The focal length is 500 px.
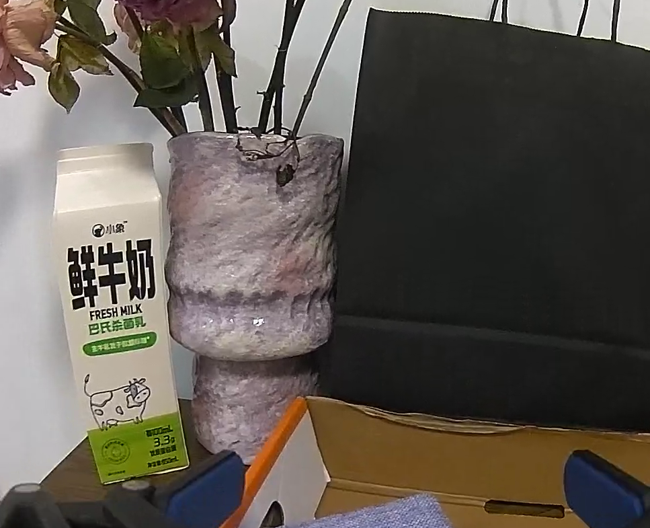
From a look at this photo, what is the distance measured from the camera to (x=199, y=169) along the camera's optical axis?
30.9 centimetres

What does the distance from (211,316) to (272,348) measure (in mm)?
46

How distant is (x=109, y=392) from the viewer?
0.31m

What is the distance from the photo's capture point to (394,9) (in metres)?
0.38

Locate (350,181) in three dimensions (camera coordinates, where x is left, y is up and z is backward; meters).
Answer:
(-0.015, 0.052, -0.310)

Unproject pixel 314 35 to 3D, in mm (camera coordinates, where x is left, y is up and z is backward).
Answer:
(15, 196, -399)

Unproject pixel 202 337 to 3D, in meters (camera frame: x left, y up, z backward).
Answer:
(0.082, -0.047, -0.325)

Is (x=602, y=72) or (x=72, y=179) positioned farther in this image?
(x=72, y=179)

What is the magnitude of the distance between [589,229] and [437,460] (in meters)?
0.18

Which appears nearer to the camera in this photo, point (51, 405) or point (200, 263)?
point (200, 263)

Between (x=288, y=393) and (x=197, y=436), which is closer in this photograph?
(x=288, y=393)

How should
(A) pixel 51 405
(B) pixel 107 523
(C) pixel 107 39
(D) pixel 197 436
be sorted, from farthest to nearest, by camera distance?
(A) pixel 51 405, (D) pixel 197 436, (C) pixel 107 39, (B) pixel 107 523

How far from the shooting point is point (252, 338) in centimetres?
32.2

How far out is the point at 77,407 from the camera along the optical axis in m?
0.54

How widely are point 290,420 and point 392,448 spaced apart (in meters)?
0.08

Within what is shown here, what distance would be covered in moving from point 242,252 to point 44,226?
321 millimetres

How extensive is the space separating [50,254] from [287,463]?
1.260ft

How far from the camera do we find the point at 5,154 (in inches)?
19.30

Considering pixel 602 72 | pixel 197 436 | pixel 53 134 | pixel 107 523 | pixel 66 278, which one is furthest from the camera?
pixel 53 134

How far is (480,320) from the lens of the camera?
0.31 m

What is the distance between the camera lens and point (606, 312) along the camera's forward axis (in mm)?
283

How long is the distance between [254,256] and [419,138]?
12.4 cm

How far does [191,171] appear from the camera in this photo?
313 millimetres
